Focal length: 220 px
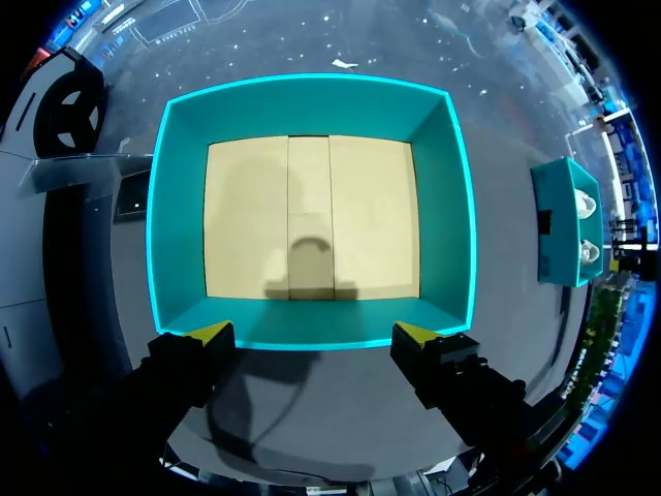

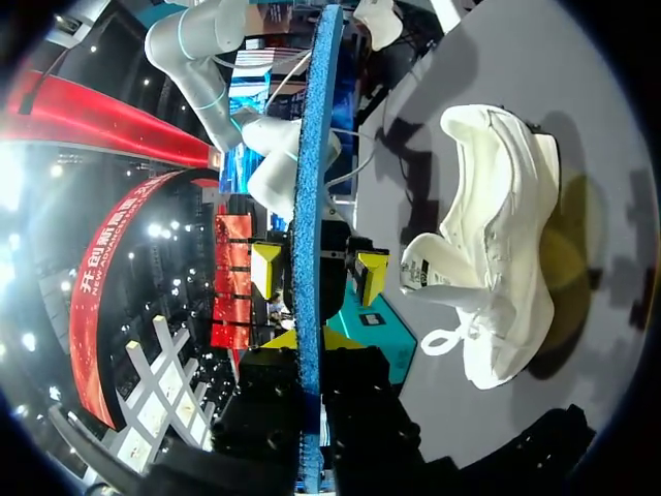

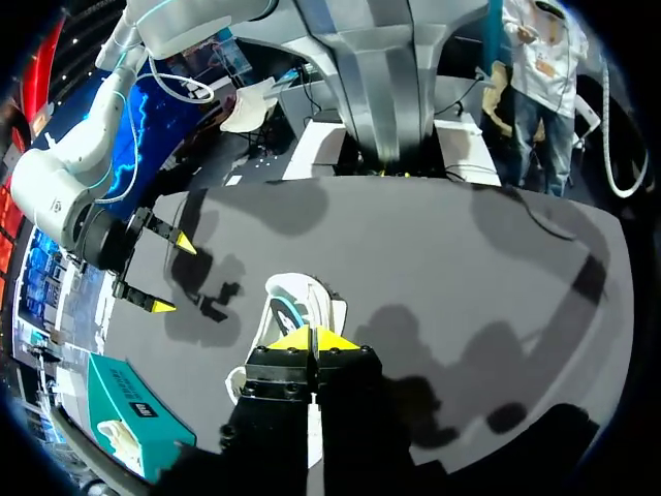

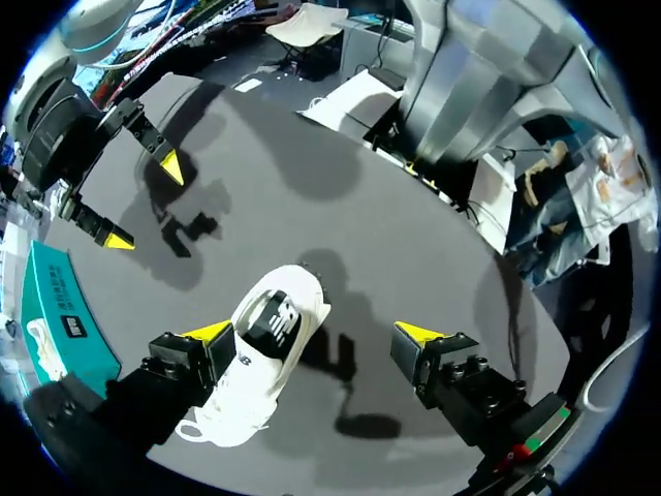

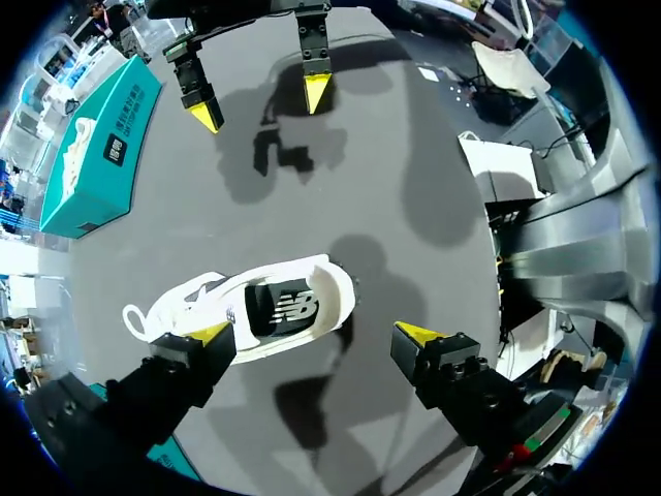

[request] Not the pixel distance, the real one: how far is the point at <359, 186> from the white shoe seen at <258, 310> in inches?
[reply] The distance is about 7.9 in.
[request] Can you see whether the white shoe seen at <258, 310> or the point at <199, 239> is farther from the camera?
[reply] The point at <199, 239> sits farther back.
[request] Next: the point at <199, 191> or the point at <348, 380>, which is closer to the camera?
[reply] The point at <348, 380>, by the look of it.
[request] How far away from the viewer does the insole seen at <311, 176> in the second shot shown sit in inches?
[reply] About 2.3 in.
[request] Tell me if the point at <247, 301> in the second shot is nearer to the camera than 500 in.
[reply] Yep
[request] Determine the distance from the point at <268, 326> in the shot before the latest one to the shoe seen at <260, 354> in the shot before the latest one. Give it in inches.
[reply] ~2.7 in
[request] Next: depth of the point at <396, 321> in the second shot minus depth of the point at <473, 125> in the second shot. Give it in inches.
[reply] 13.6 in behind.
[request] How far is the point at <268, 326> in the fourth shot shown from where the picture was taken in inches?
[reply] It's about 9.7 in away.
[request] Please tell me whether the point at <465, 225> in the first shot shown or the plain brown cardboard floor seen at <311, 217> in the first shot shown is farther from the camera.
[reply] The plain brown cardboard floor seen at <311, 217> in the first shot shown.
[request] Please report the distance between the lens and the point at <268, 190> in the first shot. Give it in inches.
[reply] I'd estimate 12.9 in.
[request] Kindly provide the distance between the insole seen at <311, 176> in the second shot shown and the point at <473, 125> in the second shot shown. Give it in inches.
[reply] About 6.4 in, straight-line.
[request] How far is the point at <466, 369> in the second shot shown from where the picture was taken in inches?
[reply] Looks like 7.2 in.
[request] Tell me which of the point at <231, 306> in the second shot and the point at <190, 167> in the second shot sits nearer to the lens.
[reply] The point at <190, 167> in the second shot is closest.
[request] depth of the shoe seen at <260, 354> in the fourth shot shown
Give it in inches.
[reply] Roughly 7.0 in from the viewpoint.
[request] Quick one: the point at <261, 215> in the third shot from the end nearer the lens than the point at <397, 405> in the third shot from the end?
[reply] Nope
